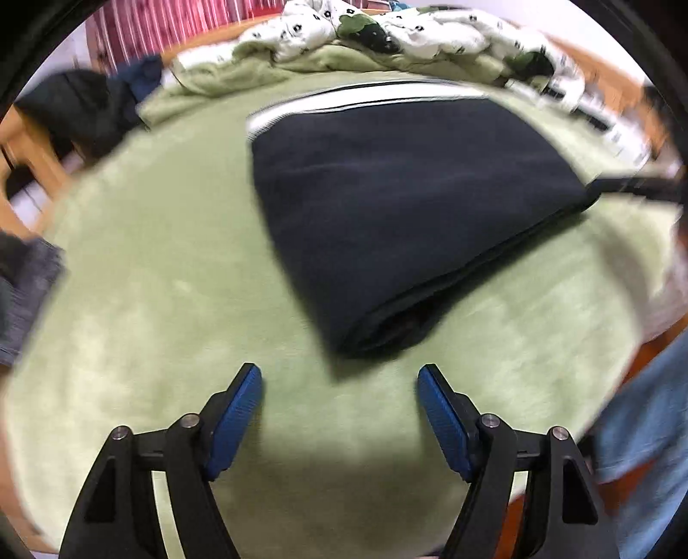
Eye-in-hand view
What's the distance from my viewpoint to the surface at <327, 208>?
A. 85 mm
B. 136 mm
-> B
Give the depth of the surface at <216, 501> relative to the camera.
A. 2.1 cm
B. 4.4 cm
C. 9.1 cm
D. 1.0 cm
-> C
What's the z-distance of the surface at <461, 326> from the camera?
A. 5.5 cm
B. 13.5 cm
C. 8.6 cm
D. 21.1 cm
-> B
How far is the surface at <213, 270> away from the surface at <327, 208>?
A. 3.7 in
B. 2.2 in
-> A
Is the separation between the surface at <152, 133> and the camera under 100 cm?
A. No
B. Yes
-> B
